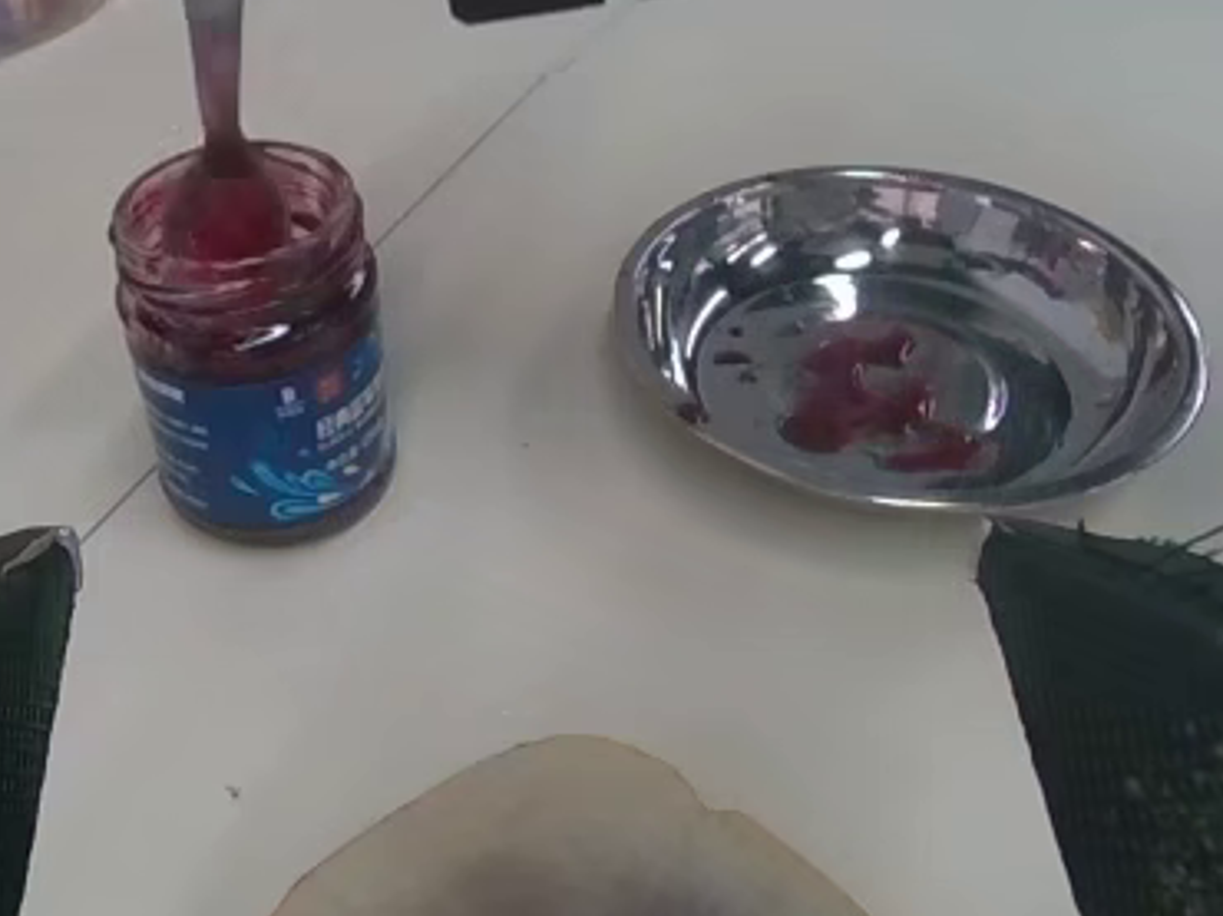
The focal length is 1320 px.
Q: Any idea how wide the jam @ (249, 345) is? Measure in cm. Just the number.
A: 5.2
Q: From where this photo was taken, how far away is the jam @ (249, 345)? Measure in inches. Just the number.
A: 10.7
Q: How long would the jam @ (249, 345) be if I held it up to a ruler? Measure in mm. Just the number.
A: 82
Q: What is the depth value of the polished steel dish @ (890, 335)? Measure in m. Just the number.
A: 0.348
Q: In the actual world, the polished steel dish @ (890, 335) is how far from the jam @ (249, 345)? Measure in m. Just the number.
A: 0.178
